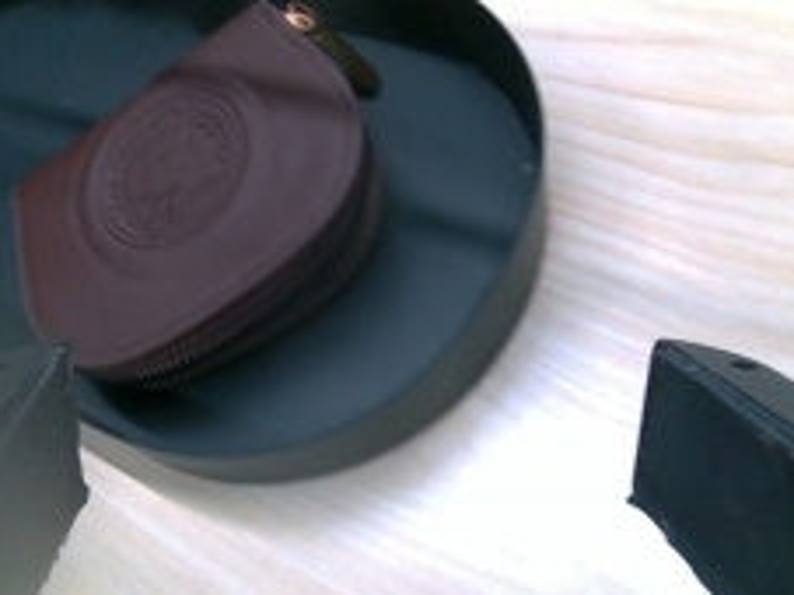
Q1. Does the brown pouch fit in 5 centimeters of space side to side?
A1. No.

Q2. dist the brown pouch near (201, 211) to the black tray near (5, 40)? Roughly is fine.
A2. 17 centimeters.

